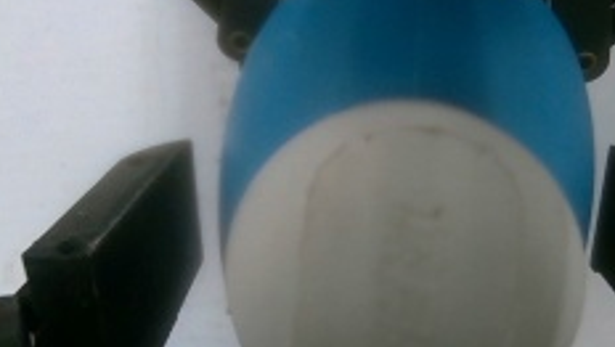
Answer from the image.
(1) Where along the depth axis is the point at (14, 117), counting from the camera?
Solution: About 0.381 metres
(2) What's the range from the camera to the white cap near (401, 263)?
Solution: About 0.045 metres
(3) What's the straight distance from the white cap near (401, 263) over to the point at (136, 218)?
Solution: About 0.066 metres
